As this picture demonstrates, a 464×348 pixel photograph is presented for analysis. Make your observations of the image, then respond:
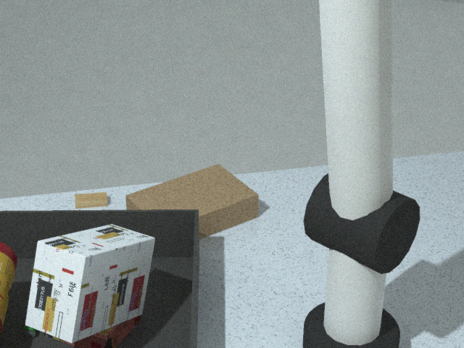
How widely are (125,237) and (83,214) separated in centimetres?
16.1

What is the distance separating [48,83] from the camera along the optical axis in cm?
328.0

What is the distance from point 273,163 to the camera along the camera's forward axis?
2.780 meters

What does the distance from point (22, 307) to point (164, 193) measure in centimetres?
25.9

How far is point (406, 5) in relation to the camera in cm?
398.9

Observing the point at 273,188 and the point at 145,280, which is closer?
the point at 145,280

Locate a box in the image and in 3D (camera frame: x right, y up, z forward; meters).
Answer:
(204, 194), at (-0.039, -0.029, 1.219)

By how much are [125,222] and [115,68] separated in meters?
2.341

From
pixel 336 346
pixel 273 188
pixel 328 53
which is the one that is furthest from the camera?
pixel 273 188

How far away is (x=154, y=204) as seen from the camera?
1.198 m

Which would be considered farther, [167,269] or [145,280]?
[167,269]

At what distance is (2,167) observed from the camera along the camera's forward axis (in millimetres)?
2756

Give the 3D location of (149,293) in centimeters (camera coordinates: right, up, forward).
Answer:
(-10.2, -14.8, 109.0)

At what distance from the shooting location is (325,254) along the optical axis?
1.166m

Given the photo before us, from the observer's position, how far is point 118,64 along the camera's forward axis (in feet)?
11.243

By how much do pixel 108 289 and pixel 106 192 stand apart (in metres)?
0.358

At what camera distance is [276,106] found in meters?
3.118

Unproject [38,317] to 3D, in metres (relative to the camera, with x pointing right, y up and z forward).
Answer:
(-0.199, -0.147, 0.908)
